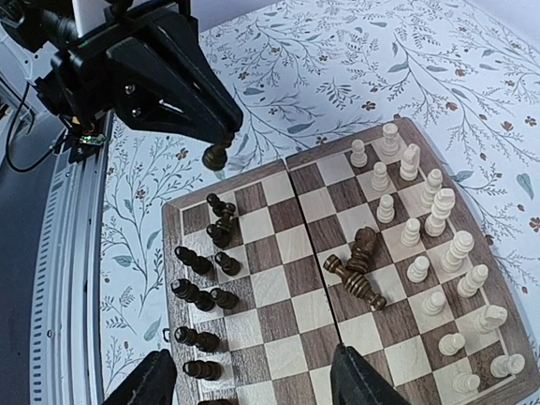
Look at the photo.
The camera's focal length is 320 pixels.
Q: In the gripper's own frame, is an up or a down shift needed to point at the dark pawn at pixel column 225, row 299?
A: Down.
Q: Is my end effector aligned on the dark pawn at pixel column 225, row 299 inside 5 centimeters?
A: No.
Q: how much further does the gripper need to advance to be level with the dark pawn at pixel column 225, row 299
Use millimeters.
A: 129 millimeters.
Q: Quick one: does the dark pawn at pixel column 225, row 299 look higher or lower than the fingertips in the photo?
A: Higher.
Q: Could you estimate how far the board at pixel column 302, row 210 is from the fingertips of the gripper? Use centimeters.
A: 20.4 centimeters.
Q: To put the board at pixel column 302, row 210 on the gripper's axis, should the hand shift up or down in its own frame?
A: Down.
